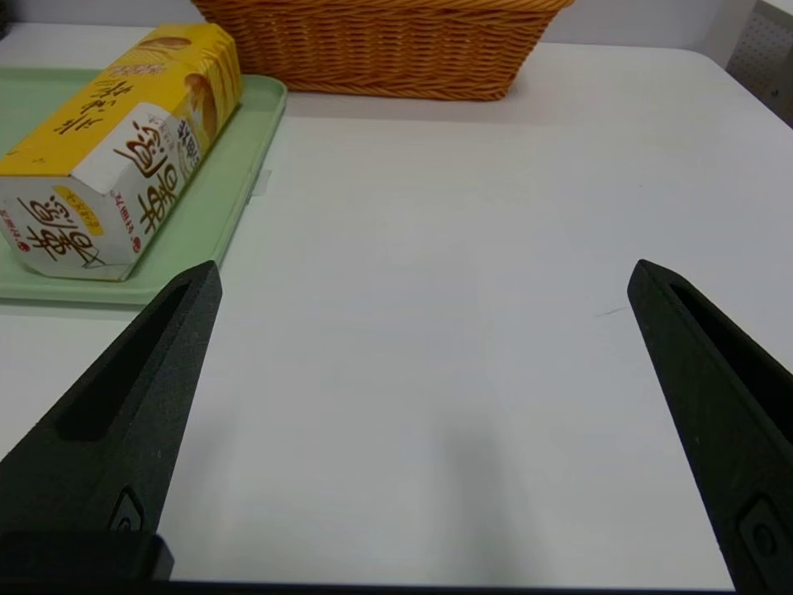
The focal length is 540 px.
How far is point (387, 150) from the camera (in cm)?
38.2
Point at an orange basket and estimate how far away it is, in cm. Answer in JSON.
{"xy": [396, 48], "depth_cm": 40.7}
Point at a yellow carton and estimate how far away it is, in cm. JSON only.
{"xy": [80, 191], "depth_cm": 23.1}
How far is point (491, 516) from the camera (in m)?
0.19
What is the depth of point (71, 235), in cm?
24.9
